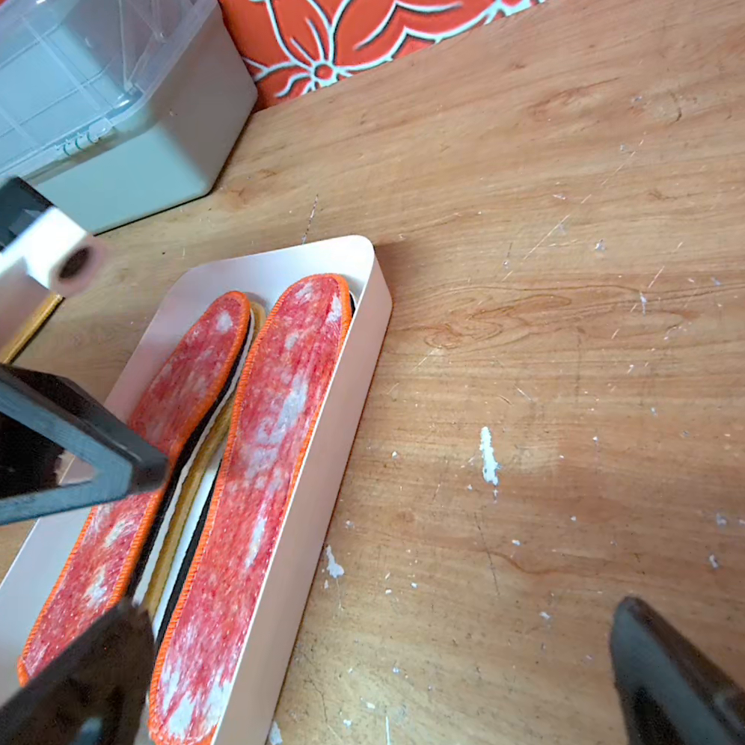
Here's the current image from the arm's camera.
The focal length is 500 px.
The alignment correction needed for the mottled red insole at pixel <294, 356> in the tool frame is 0.05 meters to the left and 0.05 meters down.
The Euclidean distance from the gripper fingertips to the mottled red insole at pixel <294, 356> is 0.21 meters.
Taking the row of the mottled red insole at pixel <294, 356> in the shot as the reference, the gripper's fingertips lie below it.
